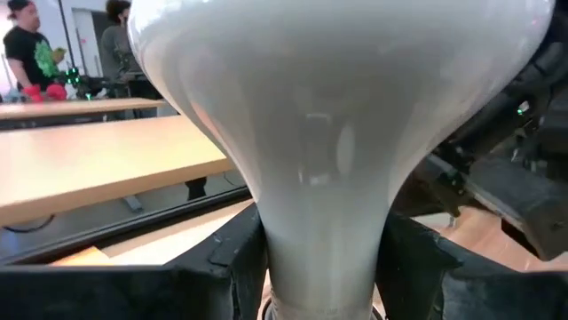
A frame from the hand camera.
Operator: The distance from the gripper fingertips to the lightbulb @ (337, 133) is what? Roughly is fine. Reply in plain English.
Robot: About 6 centimeters straight-line.
